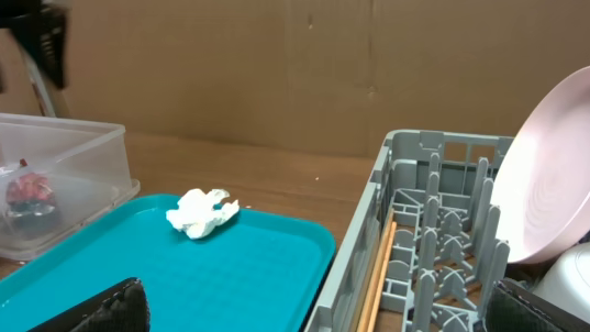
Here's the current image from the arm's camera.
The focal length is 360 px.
Operator: Tell me the sideways distance I'd have to cover to line up with the white tissue.
Robot: Left 14 cm.
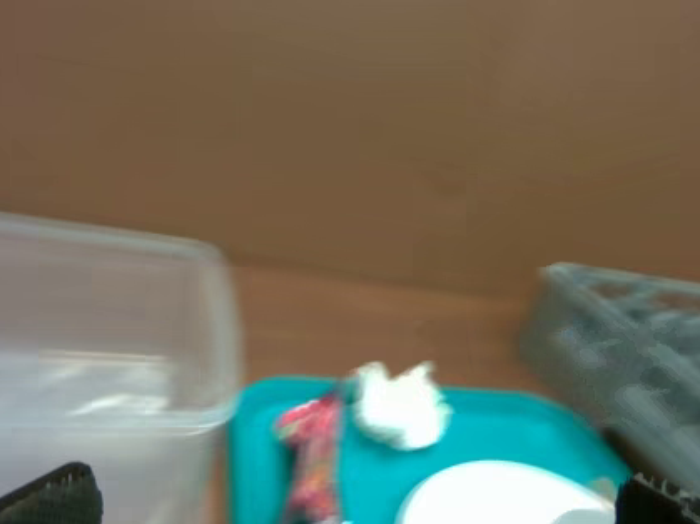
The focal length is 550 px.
Operator: Tell me the sideways distance I'd have to cover to line up with the white tissue located at (401, 411).
Robot: Right 3 cm.
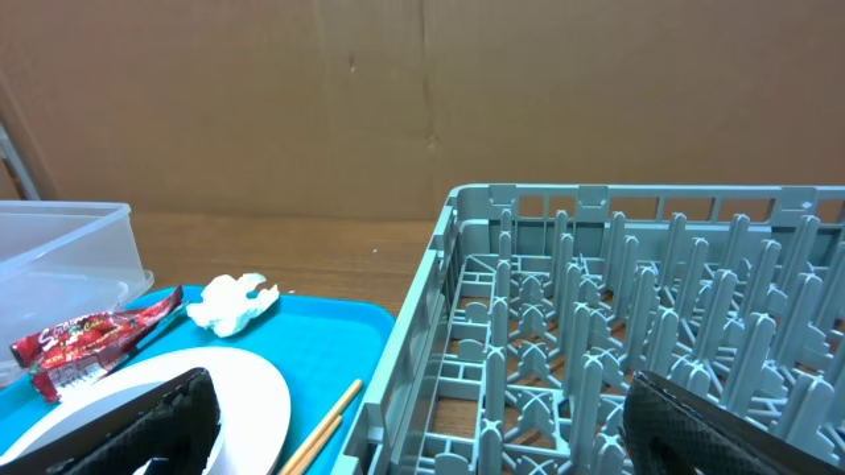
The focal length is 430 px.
Operator: Tell me the sideways distance I'd have to cover to line up with the white tissue.
Robot: Left 18 cm.
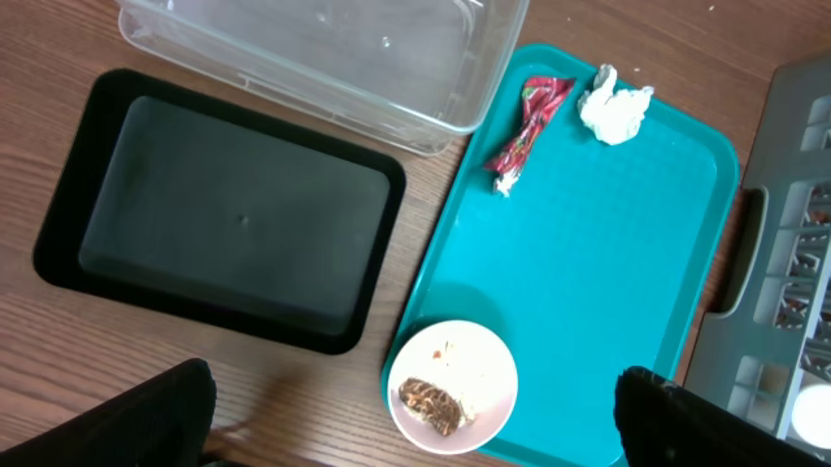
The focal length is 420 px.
Operator: Tell me the sideways distance I'd have to cover to line up with the red wrapper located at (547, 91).
Robot: Right 13 cm.
